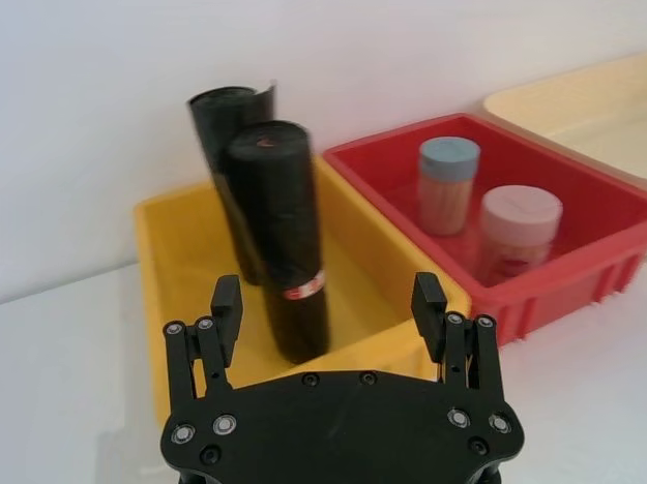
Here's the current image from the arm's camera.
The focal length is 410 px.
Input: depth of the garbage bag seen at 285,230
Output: Maybe 8.4 in.
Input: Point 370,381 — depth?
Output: It's roughly 4.7 in from the lens.
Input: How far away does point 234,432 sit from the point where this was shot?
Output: 4.1 in.
